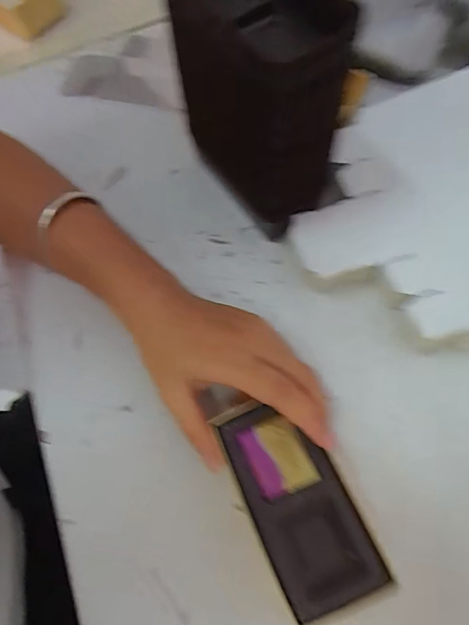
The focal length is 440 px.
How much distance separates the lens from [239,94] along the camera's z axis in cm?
32.6

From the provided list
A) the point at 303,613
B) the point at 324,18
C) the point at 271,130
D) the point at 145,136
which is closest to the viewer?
the point at 303,613

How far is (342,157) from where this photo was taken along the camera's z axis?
1.099 feet

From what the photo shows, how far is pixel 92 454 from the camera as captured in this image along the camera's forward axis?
279mm

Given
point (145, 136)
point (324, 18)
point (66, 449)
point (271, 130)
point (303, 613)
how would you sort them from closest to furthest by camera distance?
point (303, 613)
point (324, 18)
point (66, 449)
point (271, 130)
point (145, 136)

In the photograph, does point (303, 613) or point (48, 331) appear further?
point (48, 331)

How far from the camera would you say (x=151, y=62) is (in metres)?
0.431

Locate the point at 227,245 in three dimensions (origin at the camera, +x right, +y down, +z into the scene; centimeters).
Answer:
(-0.6, -5.0, 33.9)

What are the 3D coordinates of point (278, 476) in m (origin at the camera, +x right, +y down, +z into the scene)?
(0.024, 0.092, 0.237)

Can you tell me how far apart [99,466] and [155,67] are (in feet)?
1.183

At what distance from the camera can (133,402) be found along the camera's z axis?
28.8 cm

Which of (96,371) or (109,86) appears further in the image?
(109,86)

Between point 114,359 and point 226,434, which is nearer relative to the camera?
point 226,434

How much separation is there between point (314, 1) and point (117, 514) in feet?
0.998

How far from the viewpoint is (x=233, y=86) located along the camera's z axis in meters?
0.319

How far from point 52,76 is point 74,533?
40.8 centimetres

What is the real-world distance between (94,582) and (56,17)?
0.529 meters

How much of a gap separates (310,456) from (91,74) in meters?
0.410

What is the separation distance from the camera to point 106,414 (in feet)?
0.944

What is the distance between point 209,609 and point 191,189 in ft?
0.983

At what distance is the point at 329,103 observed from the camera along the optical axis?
1.040ft

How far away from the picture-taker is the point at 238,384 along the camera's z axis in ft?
0.785

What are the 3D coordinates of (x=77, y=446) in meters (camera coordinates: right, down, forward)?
(-0.105, 0.090, 0.281)
